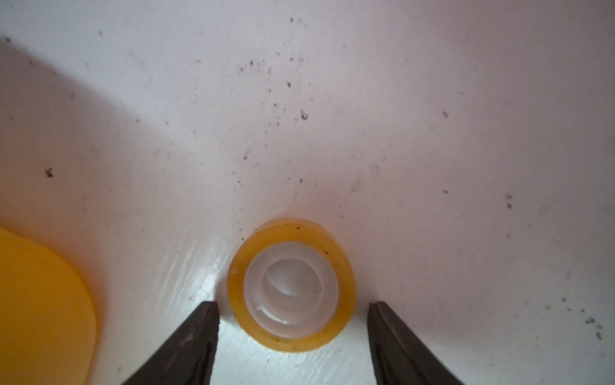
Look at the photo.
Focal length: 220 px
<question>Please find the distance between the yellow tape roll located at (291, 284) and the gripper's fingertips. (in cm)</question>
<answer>1.3 centimeters</answer>
